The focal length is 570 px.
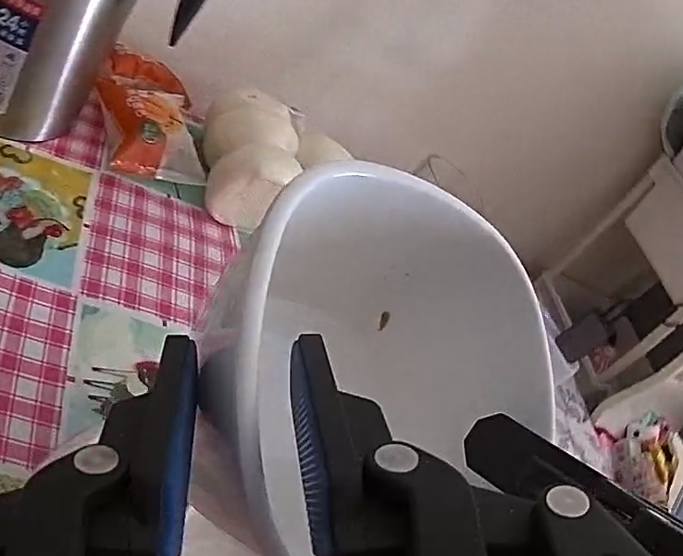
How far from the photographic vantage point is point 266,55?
0.547 m

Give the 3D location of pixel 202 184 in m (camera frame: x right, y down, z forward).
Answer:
(-0.123, -0.082, 0.486)

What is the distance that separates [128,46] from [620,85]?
24.68 inches

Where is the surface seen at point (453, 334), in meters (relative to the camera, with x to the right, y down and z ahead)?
(0.038, 0.019, 0.186)

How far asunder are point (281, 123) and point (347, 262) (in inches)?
13.61

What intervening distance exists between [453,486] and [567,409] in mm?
681

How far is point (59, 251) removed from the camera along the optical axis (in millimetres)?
346

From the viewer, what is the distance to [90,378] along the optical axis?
308mm

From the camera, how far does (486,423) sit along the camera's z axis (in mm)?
158

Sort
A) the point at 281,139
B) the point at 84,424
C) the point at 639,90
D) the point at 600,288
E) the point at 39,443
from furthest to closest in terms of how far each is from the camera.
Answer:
the point at 600,288, the point at 639,90, the point at 281,139, the point at 84,424, the point at 39,443

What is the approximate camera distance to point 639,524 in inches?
3.78

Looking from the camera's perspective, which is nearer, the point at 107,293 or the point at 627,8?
the point at 107,293

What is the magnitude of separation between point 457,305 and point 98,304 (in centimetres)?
25.1

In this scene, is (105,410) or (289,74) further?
(289,74)

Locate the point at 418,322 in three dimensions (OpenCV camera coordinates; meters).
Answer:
(0.026, 0.015, 0.189)

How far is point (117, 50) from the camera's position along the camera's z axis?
44.9cm

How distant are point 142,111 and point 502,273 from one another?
0.346 m

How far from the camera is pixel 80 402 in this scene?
29.5cm

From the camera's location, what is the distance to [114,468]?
0.237 ft

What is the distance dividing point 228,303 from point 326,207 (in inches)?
1.98

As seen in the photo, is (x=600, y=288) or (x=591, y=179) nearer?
(x=591, y=179)

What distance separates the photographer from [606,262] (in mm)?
929

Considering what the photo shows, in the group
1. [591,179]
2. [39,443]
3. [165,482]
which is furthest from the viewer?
[591,179]
